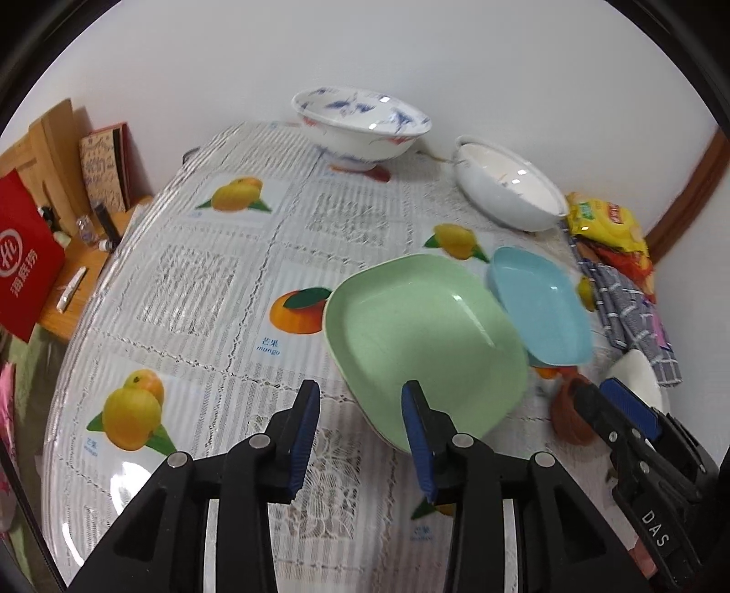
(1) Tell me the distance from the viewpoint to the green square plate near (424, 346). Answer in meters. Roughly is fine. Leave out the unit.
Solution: 0.21
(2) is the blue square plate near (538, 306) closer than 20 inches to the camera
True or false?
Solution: True
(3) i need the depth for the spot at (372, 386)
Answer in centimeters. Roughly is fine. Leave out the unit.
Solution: 19
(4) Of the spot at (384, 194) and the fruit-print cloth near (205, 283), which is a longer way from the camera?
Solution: spot at (384, 194)
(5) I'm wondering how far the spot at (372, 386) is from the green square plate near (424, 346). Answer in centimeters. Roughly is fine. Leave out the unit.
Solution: 5
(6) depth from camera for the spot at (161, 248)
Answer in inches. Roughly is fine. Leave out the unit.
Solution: 8
